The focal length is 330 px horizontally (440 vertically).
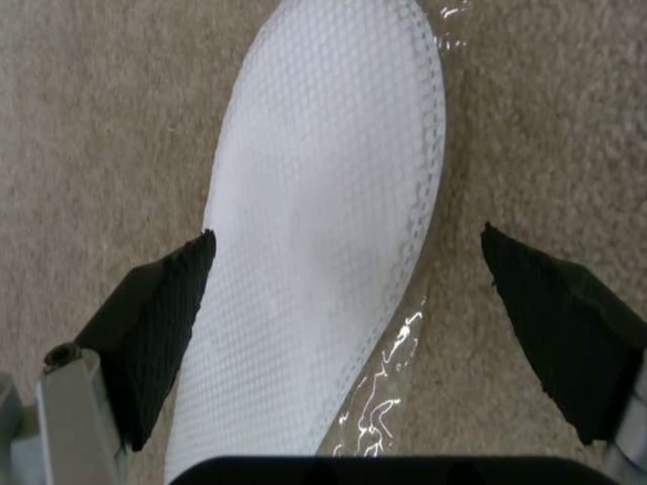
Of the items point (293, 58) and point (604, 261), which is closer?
point (604, 261)

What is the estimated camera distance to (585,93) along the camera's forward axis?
10.9cm

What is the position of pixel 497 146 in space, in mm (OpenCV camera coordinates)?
(66, -27, 124)

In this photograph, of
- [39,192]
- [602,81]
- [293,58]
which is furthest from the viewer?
[39,192]

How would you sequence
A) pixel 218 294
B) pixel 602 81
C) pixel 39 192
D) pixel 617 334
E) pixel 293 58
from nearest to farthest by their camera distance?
1. pixel 617 334
2. pixel 602 81
3. pixel 293 58
4. pixel 218 294
5. pixel 39 192

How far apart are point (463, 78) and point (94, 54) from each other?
26.6 centimetres

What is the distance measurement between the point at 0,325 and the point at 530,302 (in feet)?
1.527

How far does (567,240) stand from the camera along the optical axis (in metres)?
0.115

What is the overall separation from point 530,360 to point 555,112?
0.066 metres

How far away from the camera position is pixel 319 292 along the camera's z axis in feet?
0.446

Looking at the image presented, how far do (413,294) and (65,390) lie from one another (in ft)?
0.381

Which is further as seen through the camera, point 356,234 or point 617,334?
point 356,234

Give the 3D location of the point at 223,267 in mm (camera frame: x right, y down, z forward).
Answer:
(-50, 10, 164)

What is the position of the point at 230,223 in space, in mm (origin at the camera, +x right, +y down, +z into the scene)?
(-45, -7, 160)

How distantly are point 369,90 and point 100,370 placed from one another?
0.343 feet

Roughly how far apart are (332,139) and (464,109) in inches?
2.08

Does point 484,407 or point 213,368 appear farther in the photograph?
point 213,368

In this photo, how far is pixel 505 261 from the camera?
105mm

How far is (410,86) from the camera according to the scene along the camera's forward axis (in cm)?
11.5

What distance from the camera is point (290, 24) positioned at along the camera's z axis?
0.139 meters

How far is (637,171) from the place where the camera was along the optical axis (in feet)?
0.341

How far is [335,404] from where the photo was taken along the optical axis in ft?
0.449

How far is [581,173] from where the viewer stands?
112 millimetres
